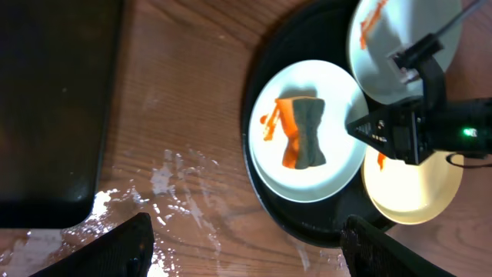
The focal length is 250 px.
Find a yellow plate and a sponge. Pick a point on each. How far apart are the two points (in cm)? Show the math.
Yellow plate: pixel (412, 191), depth ≈ 40.9 cm
Sponge: pixel (301, 108), depth ≈ 29.9 cm
Offset in the image plane ≈ 24.1 cm
Depth offset = 40.9 - 29.9 = 11.0 cm
Total distance = √(offset in the image plane² + depth offset²) = √(24.1² + 11.0²) = 26.5 cm
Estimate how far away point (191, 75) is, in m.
0.29
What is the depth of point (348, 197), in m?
0.38
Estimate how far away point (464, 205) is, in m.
0.50
